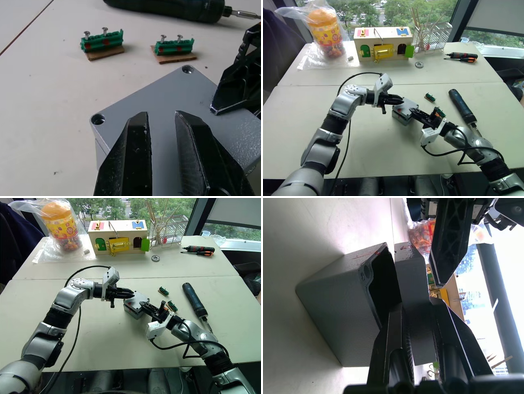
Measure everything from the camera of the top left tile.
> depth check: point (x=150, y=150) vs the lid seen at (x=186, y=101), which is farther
The lid seen at (x=186, y=101).
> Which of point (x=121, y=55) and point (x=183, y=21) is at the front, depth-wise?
Point (x=121, y=55).
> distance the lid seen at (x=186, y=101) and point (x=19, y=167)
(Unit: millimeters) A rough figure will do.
124 mm.
